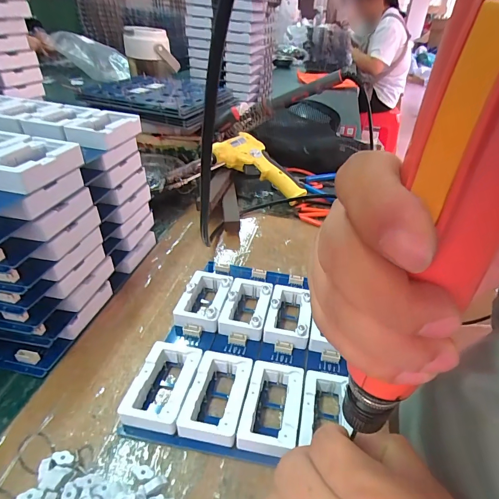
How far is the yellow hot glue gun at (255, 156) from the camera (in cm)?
53.0
